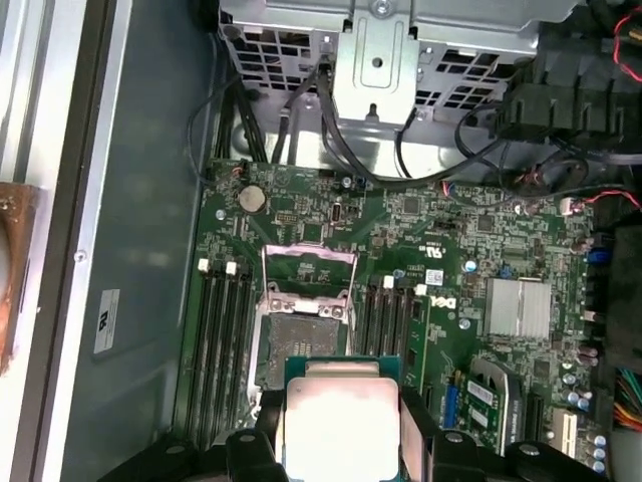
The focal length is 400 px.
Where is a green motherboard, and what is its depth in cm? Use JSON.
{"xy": [439, 258], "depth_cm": 30.5}
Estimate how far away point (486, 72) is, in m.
0.263
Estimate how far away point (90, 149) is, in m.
0.159
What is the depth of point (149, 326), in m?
0.244
